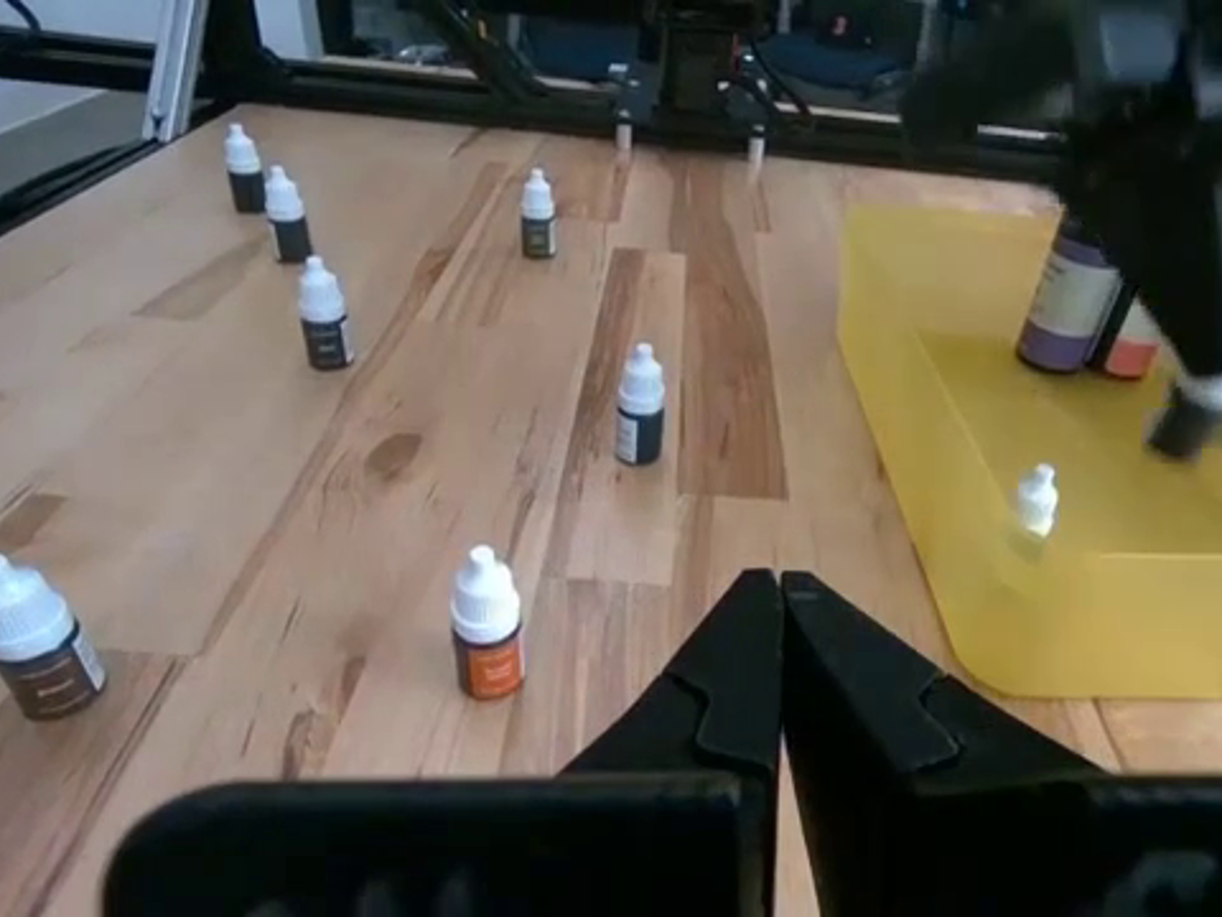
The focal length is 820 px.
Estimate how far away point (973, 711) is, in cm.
6.6
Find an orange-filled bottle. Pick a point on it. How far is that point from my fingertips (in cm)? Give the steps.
Where the fingertips would meet: pixel (769, 601), depth ≈ 10.9 cm
Orange-filled bottle: pixel (484, 607), depth ≈ 22.3 cm
Ahead = object depth − fingertip depth = 22.3 − 10.9 = 11.4 cm
Right of the fingertips ≈ -6.6 cm
Down from the fingertips ≈ 2.1 cm
Total distance = √(ahead² + right² + down²) = √(11.4² + (-6.6)² + 2.1²) = 13.3 cm
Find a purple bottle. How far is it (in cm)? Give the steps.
Location: (1080, 281)
Edge pixels: (1039, 286), (1106, 312)
Apparent size = √((1106 − 1039)² + (312 − 286)²) = 72 px
Actual size ≈ 3.5 cm
Depth = focal length × actual size ÷ apparent size = 820 × 3.5 ÷ 72 = 39.9 cm
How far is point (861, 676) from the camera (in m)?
0.073
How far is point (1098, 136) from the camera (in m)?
0.225
